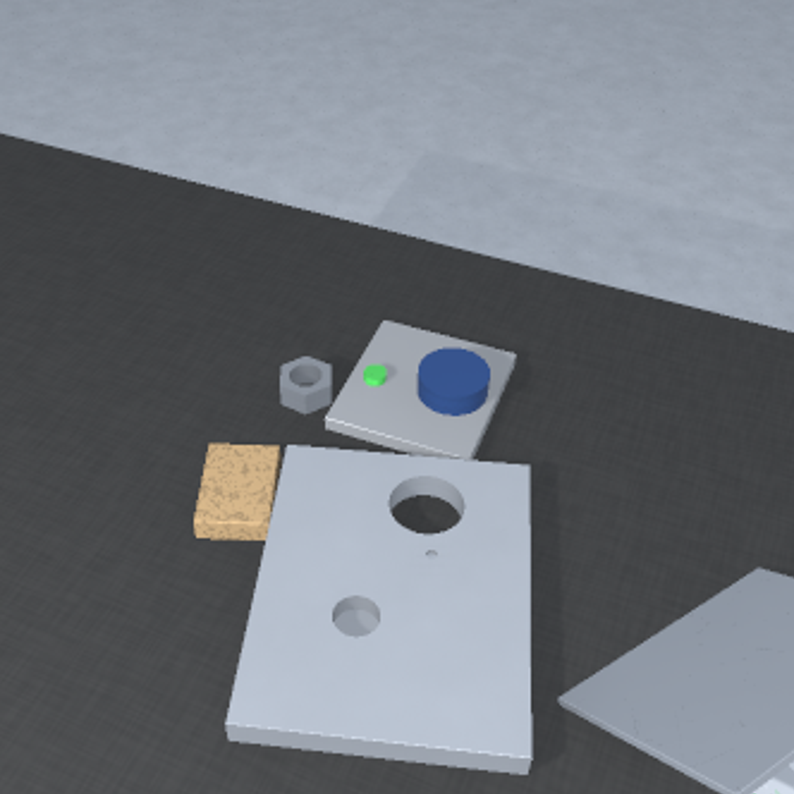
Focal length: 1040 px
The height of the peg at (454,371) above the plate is 1.7 cm.
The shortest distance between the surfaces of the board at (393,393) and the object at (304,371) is 0.5 cm.
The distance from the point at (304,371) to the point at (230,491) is 11.3 cm.
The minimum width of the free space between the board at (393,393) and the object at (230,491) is 3.9 cm.
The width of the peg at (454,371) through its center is 4.5 cm.
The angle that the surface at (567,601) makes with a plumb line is 90°.
